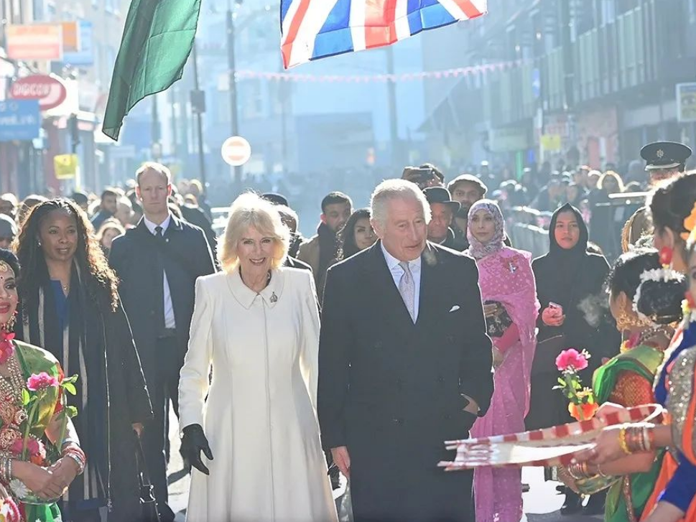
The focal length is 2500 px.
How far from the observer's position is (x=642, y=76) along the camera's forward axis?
6607 centimetres

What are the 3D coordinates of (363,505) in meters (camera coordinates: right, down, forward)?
(0.07, 1.08, 11.02)

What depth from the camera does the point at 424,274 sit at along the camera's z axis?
11.0 metres

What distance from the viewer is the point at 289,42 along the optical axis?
15030 mm

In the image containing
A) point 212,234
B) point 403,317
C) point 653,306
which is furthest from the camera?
point 212,234

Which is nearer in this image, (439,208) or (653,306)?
(653,306)

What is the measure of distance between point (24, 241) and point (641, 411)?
19.6ft

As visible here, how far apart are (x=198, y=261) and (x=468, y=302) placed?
631 centimetres

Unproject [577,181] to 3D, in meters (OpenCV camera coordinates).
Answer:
(3.97, -1.38, 43.25)

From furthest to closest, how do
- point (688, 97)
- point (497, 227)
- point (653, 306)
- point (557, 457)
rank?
point (688, 97), point (497, 227), point (653, 306), point (557, 457)

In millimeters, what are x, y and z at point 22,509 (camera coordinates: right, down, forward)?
(-1218, 930, 9338)

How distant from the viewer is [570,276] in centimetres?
1746

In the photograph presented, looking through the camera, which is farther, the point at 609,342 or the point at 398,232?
the point at 609,342

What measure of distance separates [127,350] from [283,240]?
1.11 metres

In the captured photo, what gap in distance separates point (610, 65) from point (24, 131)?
20.0m

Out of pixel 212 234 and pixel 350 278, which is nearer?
pixel 350 278

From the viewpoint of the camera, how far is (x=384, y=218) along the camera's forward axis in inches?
432

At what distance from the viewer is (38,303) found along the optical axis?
12512 millimetres

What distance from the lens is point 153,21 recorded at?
12396mm

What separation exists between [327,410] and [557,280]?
22.6ft

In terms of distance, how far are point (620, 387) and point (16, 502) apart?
7.55 ft

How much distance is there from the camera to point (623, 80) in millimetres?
70242

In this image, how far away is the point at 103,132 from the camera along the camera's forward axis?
39.7 ft
